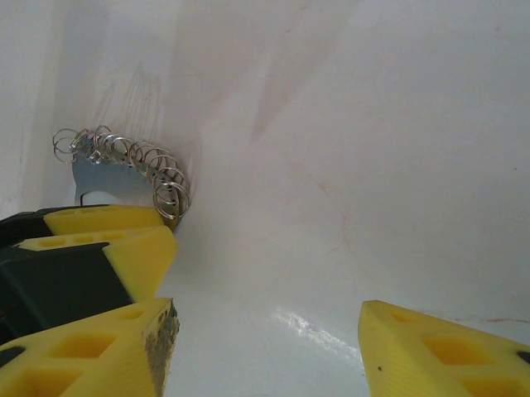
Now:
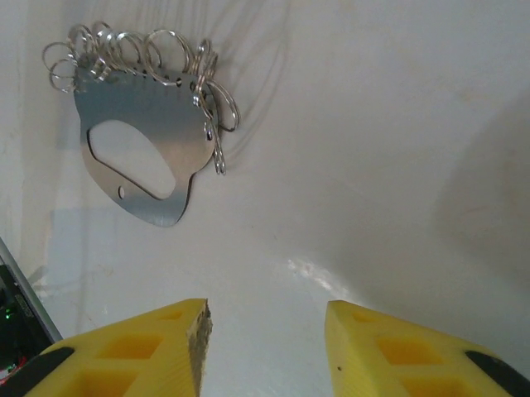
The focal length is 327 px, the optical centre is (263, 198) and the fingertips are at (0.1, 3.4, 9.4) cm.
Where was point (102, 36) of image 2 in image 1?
[103, 136]
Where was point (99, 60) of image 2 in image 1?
[96, 151]
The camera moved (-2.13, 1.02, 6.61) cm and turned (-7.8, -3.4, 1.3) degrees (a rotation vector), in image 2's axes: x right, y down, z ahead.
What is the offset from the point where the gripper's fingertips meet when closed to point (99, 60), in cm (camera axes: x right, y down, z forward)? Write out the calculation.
Match in image 1: (96, 151)
Lens distortion: small
With the camera's turn undone = (96, 151) rotated by (7.8, 3.4, -1.3) degrees = (114, 110)
Disparity in y = 110 - 60 = 50 px
Pixels from centre = 110 - 198 = -88 px
Depth = (focal length * move down - pixels from centre * move ahead) / disparity = (327 * 1.02 - (-88) * 6.61) / 50 = (333.54 - (-581.68)) / 50 = 915.22 / 50 = 18.3 cm
Right of the camera = (x - centre x) * depth / focal length = (99 - 263) * 18.3 / 327 = -9.2 cm
Down from the camera = (y - centre y) * depth / focal length = (60 - 198) * 18.3 / 327 = -7.7 cm
From the fingertips = (right, down, depth) - fingertips = (-9.2, -7.7, 18.3) - (0.1, 3.4, 9.4) = (-9.3, -11.1, 8.9) cm
Would the fingertips close on that exact spot? no
